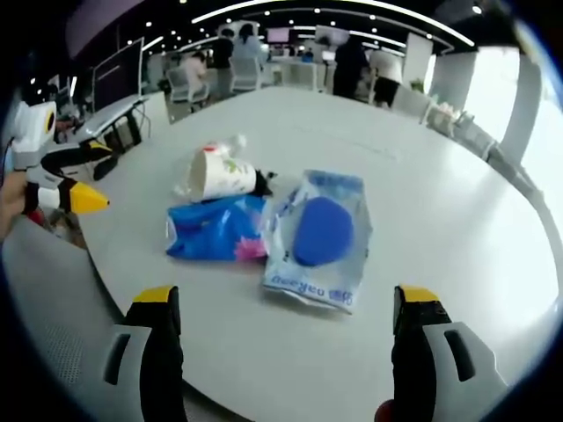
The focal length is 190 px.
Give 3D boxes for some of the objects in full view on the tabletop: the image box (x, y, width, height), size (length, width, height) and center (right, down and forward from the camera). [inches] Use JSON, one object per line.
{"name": "blue and white package", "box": [263, 171, 110, 143], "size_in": [7.9, 5.2, 1.0], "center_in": [2.0, 0.8, 9.3]}
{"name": "blue plastic packet", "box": [166, 195, 101, 66], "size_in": [5.1, 2.7, 1.7], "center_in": [-3.3, 1.1, 8.4]}

